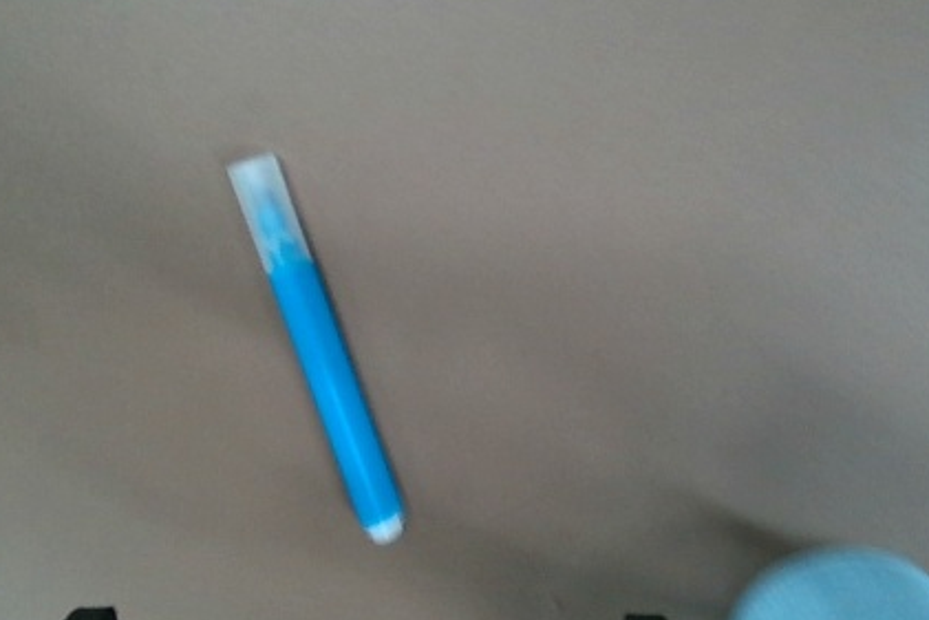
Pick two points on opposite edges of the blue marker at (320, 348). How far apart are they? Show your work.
Actual size ≈ 13.5 cm
Opposite edges: (250, 159), (392, 539)
Size in the image = √((392 - 250)² + (539 - 159)²) = 406 px
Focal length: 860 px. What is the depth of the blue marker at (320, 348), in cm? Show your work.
Distance from the camera = focal length · actual size / size in the image = 860 · 13.5 / 406 = 28.6 cm
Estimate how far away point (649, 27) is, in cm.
25.1
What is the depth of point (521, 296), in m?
0.277
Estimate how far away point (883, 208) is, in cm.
26.0
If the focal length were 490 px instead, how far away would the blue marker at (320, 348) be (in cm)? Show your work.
Distance from the camera = focal length · actual size / size in the image = 490 · 13.5 / 406 = 16.3 cm
